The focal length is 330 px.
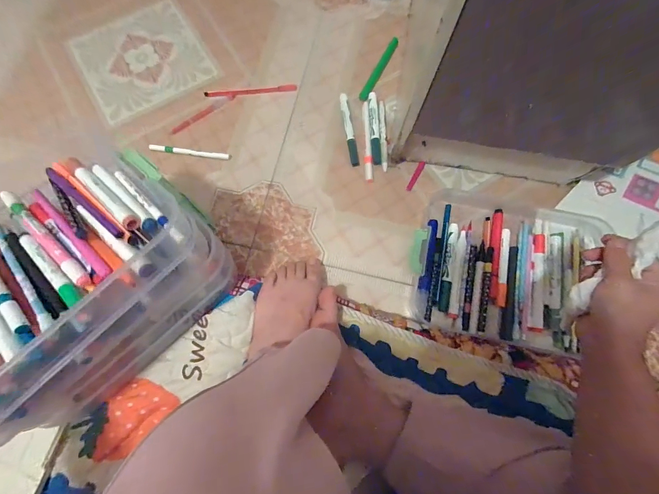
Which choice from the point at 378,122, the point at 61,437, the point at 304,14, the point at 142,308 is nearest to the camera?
the point at 142,308

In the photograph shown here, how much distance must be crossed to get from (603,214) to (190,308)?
645 mm

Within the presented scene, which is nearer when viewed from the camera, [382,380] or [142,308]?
[142,308]

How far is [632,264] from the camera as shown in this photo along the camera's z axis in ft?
1.04

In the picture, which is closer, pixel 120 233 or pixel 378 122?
pixel 120 233

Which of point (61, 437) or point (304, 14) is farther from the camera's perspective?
point (304, 14)

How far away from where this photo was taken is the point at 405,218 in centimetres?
53.9

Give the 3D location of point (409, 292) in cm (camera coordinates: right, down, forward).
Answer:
(12.3, 7.0, 50.5)

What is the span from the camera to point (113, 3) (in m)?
0.66

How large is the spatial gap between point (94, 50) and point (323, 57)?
1.443 feet

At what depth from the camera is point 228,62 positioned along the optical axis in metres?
0.63

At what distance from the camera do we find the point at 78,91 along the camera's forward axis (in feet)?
2.00

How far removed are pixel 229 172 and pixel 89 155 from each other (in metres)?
0.25

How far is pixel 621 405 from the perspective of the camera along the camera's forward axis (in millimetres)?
304

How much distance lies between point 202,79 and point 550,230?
66.8cm

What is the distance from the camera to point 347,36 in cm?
65.6

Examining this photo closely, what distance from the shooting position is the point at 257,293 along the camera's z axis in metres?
0.47

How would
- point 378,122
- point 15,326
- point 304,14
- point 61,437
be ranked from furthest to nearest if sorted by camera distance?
point 304,14, point 378,122, point 61,437, point 15,326

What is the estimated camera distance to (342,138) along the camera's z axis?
0.57 meters

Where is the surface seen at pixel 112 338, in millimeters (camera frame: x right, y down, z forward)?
(-216, 91, 328)

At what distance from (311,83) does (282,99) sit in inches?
2.44

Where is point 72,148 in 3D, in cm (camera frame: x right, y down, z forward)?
(-44.9, -17.2, 57.6)

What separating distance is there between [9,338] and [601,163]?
0.74m
